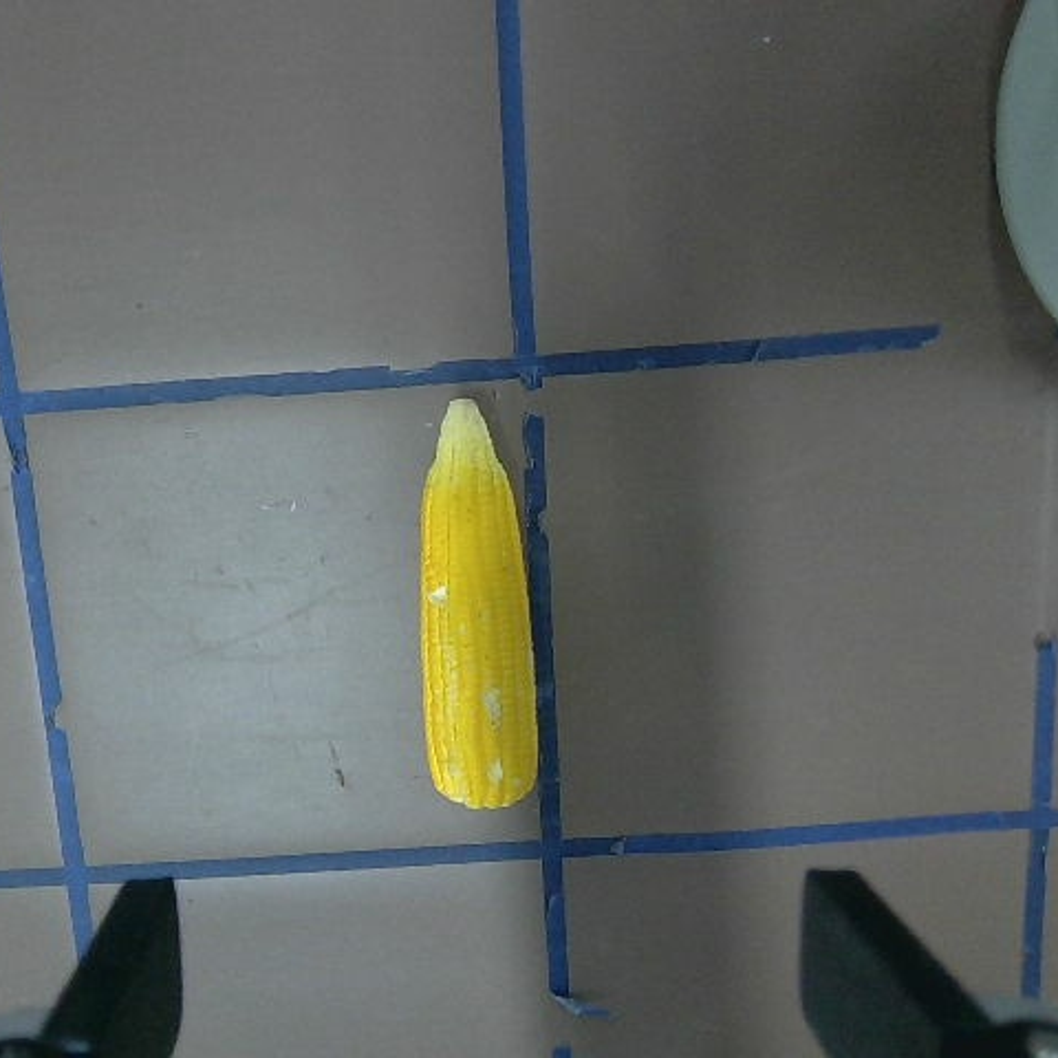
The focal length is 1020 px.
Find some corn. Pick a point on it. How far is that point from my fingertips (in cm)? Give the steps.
Where the fingertips would meet: at (482, 899), depth ~ 16.0 cm
Corn: at (477, 651), depth ~ 43.9 cm
Forward = object depth - fingertip depth = 43.9 - 16.0 = 27.9 cm
Right of the fingertips ~ 2.0 cm
Down from the fingertips ~ -0.7 cm
Distance = sqrt(forward**2 + right**2 + down**2) = sqrt(27.9**2 + 2.0**2 + (-0.7)**2) = 28.0 cm
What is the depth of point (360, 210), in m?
0.451
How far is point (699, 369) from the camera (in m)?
0.462
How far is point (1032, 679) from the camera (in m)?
0.487
